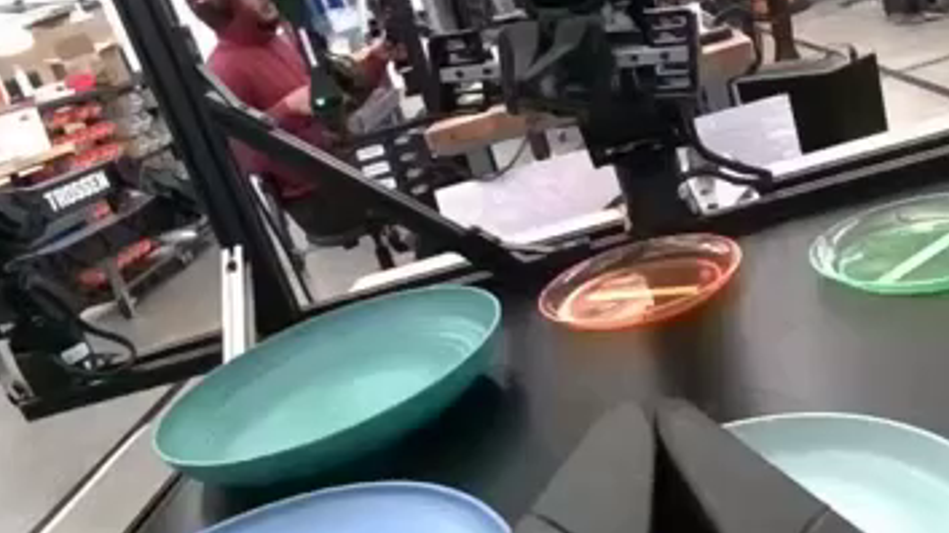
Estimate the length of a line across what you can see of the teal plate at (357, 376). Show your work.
Real size ≈ 23.6 cm
Edges: (162, 457), (498, 323)
Size in the image = √((498 − 162)² + (457 − 323)²) = 362 px
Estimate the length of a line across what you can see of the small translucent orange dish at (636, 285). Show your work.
Real size ≈ 15.5 cm
Edges: (539, 303), (738, 264)
Size in the image = √((738 − 539)² + (303 − 264)²) = 203 px
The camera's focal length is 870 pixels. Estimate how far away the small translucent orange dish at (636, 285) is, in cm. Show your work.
Depth = focal length × real size ÷ size in the image = 870 × 15.5 ÷ 203 = 66.4 cm
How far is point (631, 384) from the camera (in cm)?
53.5
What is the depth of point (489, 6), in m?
0.606
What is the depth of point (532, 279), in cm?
76.9
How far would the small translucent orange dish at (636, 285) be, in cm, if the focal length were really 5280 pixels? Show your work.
Depth = focal length × real size ÷ size in the image = 5280 × 15.5 ÷ 203 = 403.2 cm
